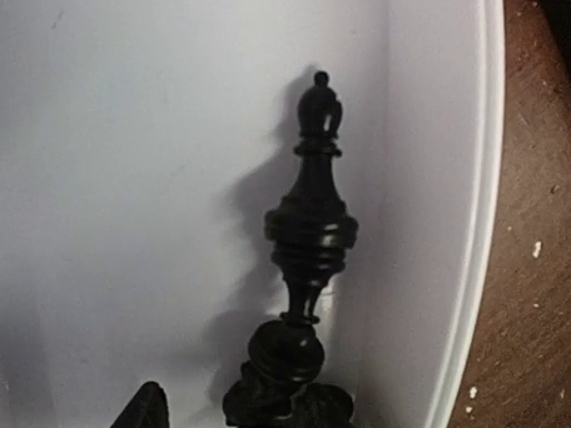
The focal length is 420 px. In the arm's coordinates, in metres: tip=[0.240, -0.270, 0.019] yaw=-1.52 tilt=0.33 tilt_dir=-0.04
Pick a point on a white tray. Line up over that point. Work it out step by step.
White tray: pixel (64, 59)
Going straight down, the gripper lands at: (231, 392)
Offset right in the picture ≈ -0.039 m
Offset up in the picture ≈ 0.082 m
Picture right, in the arm's axes = (cos(yaw), sin(yaw)) = (cos(-1.52), sin(-1.52)) = (0.051, -0.999)
Picture up, in the arm's axes = (-sin(yaw), cos(yaw)) = (0.999, 0.051)
Move = offset right · picture right + offset up · picture up = -0.039 · (0.051, -0.999) + 0.082 · (0.999, 0.051) = (0.080, 0.043) m
New position = tip + move = (0.240, -0.270) + (0.080, 0.043) = (0.320, -0.227) m
Distance to move = √(0.080² + 0.043²) = 0.091 m
Lined up to begin with (within 0.02 m)? 0.091 ≥ 0.02, so no
